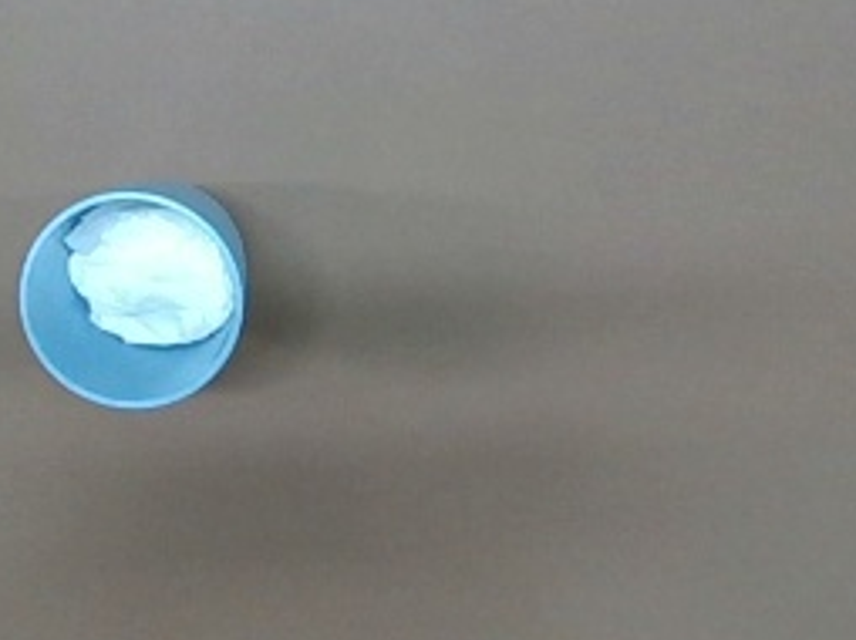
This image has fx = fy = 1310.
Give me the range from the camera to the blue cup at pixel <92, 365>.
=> approx. 49.4 cm
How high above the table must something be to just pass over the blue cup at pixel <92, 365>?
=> approx. 8.2 cm
